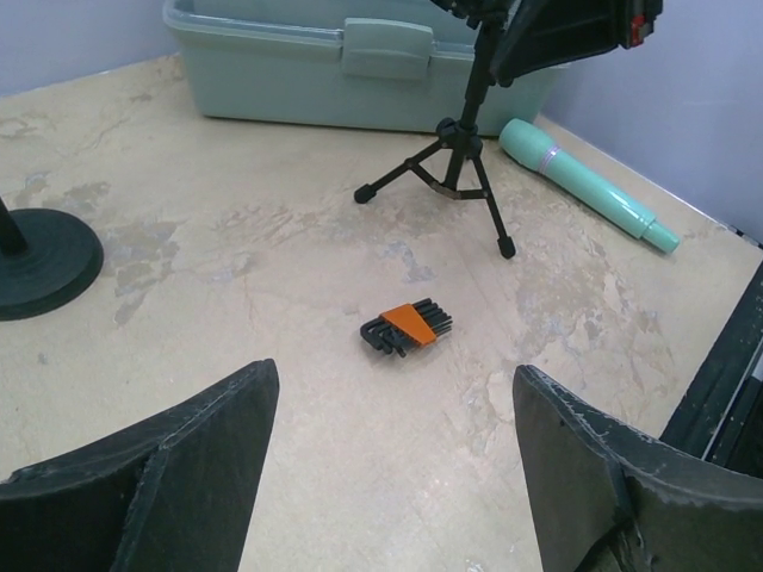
<question>how far till the fingertips are even with the small tripod at (457, 131)</question>
<answer>around 35.2 centimetres</answer>
<question>From the wrist camera, does the small tripod at (457, 131) show up left or right of the gripper?</question>
<answer>right</answer>
